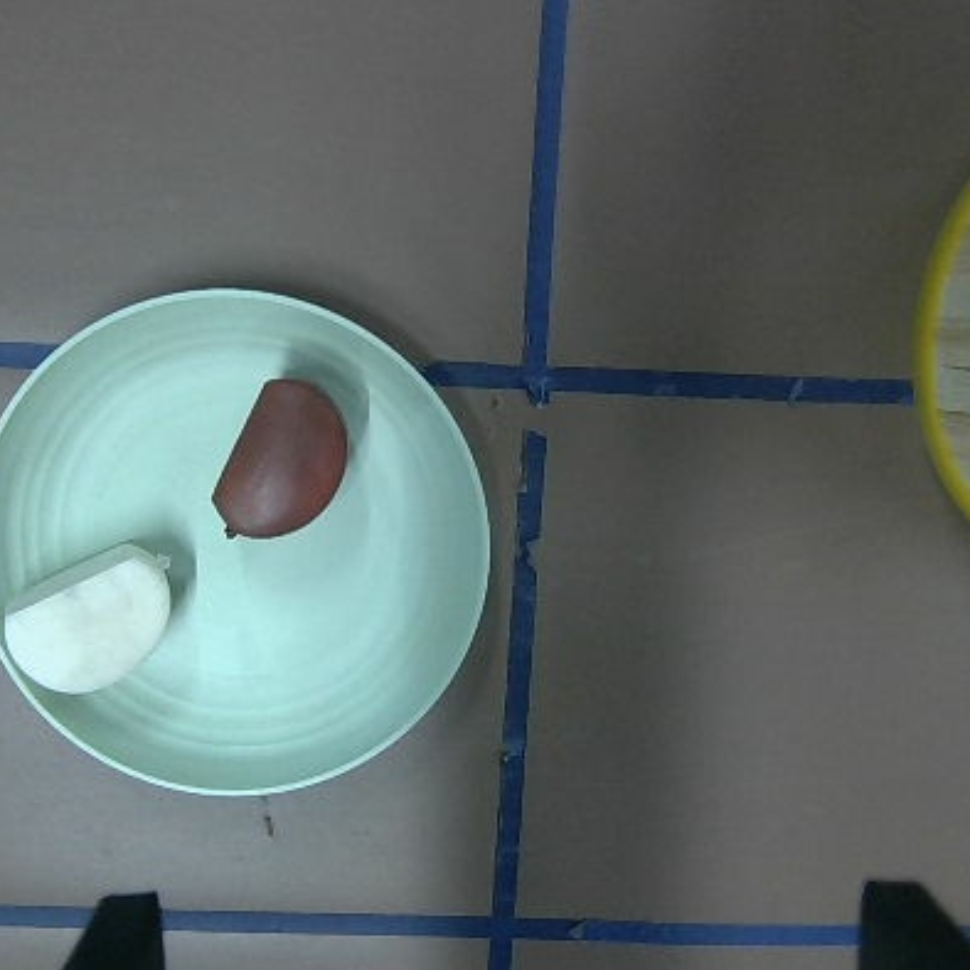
Query: Along the approach direction, how far is the plate at 363,658 past the fingertips?
Result: 30.9 centimeters
Query: The plate at 363,658 - right of the hand or not?
Result: no
